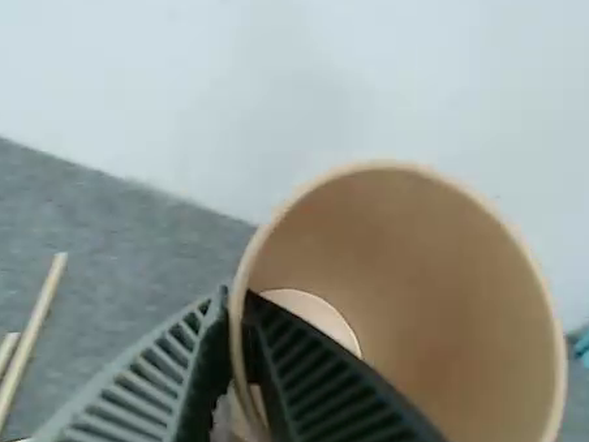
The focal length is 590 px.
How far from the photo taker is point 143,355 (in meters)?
0.108

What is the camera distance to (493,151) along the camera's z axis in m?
0.446

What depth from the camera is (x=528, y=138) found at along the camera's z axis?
436 mm

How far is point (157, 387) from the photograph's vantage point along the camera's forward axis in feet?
0.335

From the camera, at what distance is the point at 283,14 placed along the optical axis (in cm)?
37.8

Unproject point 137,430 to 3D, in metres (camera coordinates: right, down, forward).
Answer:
(-0.024, 0.032, 0.091)

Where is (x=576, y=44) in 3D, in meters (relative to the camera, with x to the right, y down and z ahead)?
(0.178, -0.111, 0.384)

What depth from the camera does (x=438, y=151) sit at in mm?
450

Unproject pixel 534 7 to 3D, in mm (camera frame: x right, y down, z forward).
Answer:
(145, -129, 368)

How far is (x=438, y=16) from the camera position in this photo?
375mm

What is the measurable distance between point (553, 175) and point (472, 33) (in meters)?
0.142

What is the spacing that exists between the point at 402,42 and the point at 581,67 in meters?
0.118

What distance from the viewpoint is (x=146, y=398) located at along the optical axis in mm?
99

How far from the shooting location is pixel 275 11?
377 millimetres
